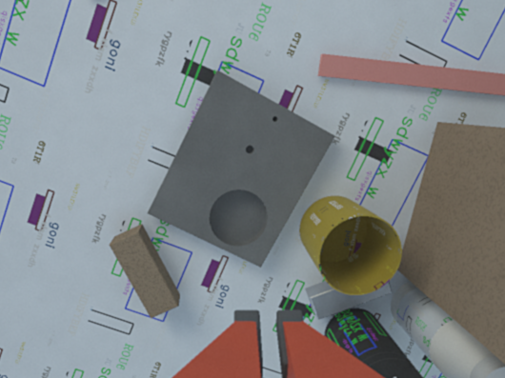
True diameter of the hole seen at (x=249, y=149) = 0.7 cm
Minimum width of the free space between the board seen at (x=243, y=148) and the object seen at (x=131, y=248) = 1.3 cm
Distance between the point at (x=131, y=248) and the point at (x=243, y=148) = 12.0 cm
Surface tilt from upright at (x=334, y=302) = 90°
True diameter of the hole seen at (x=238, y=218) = 4.8 cm
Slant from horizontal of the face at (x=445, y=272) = 90°
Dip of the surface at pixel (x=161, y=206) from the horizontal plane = 0°
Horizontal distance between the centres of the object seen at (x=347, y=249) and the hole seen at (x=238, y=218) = 8.5 cm
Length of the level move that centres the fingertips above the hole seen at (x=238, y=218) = 2.4 cm
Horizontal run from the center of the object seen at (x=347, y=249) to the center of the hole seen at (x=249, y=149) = 10.3 cm
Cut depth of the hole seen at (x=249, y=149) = 0.5 cm
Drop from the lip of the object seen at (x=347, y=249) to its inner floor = 6.7 cm
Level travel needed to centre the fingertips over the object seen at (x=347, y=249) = 9.7 cm
